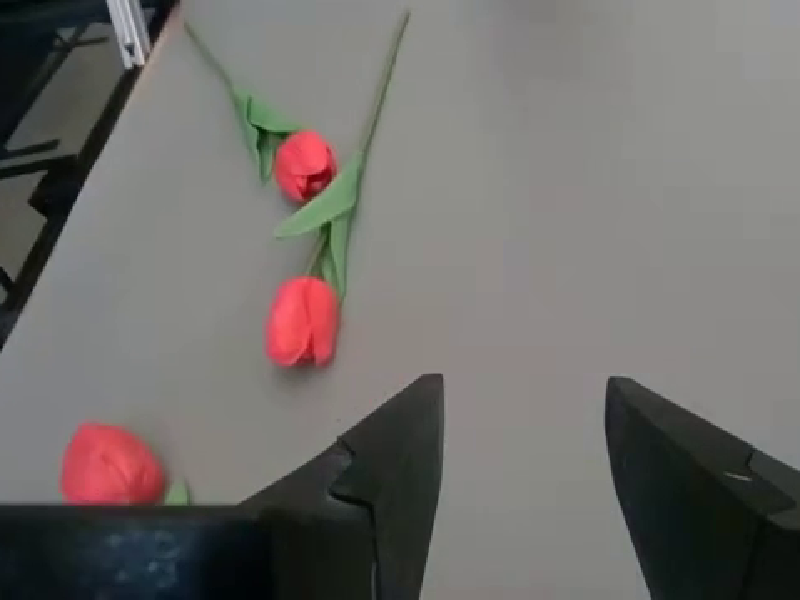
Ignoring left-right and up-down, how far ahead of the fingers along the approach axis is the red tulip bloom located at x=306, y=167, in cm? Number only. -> 22.8
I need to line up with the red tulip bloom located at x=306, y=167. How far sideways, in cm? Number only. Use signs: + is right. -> -11.2
